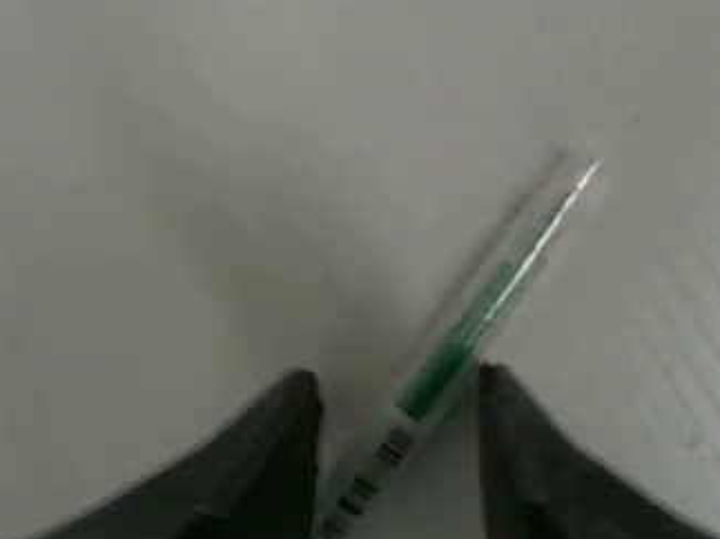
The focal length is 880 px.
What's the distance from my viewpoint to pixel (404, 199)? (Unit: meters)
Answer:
Its depth is about 0.149 meters.
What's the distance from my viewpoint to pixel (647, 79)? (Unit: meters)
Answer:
Its depth is about 0.143 meters.
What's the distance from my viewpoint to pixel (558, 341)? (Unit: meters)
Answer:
Its depth is about 0.144 meters.
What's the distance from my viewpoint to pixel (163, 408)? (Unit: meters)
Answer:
Its depth is about 0.154 meters.
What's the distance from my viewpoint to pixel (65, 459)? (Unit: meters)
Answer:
Its depth is about 0.157 meters.
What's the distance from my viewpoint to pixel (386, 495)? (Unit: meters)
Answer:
Its depth is about 0.146 meters.
